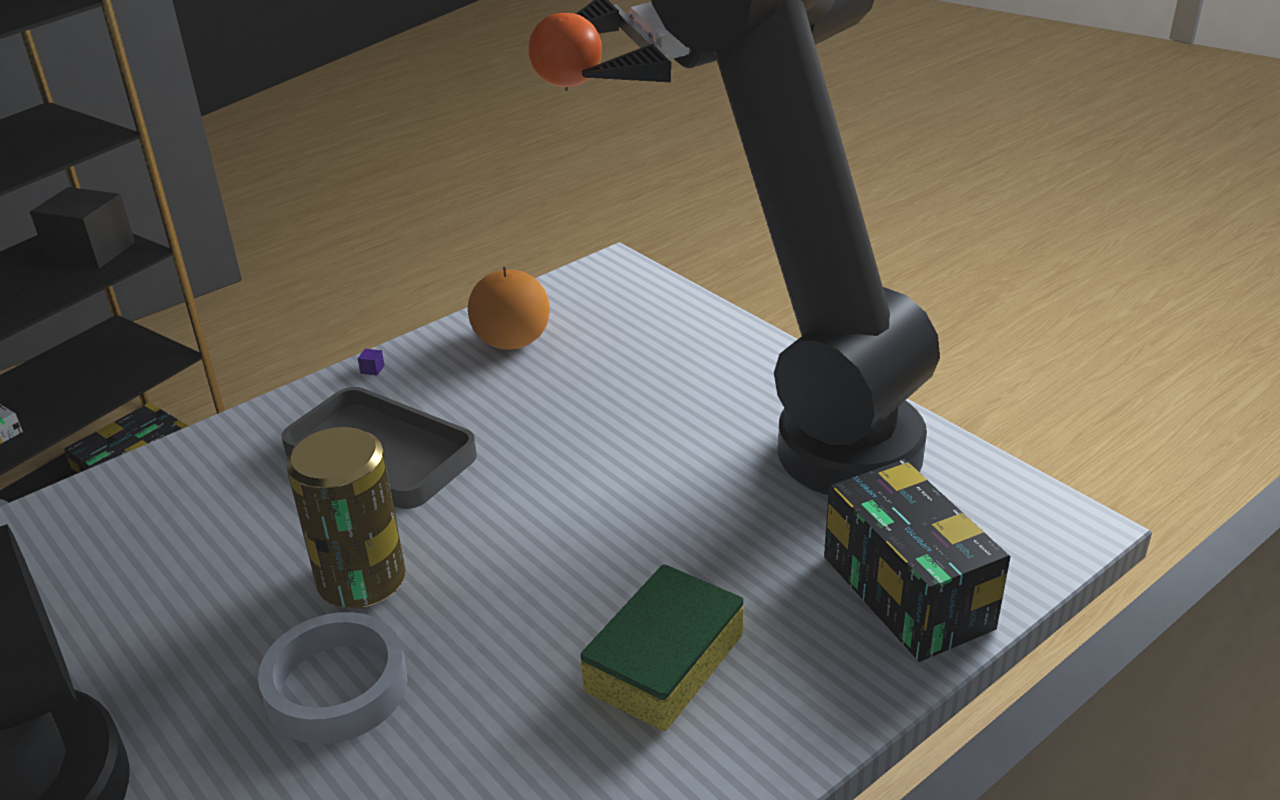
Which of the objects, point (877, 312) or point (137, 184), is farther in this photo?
point (137, 184)

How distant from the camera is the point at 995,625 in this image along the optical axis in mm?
865

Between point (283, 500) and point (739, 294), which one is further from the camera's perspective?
point (739, 294)

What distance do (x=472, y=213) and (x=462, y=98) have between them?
0.746 m

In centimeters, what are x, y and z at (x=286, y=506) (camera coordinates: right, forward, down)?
(-28.6, 100.3, 8.6)

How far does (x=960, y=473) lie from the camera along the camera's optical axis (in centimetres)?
101.1

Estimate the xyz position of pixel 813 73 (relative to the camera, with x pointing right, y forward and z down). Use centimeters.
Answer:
(12.3, 88.2, -23.2)

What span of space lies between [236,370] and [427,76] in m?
1.591

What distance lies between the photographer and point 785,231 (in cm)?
91.9

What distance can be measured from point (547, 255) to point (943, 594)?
210.0cm

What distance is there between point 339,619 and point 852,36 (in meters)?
3.449

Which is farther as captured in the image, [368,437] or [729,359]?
[729,359]

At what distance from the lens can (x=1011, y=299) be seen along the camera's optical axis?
2.605m

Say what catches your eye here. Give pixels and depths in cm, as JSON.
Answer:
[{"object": "sponge", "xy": [662, 646], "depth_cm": 81.7}, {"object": "box", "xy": [915, 559], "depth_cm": 82.8}]

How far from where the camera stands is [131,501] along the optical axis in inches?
39.96

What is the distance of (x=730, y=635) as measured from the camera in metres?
0.850

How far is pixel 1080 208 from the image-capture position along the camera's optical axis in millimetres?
2930

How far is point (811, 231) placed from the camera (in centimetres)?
91.0
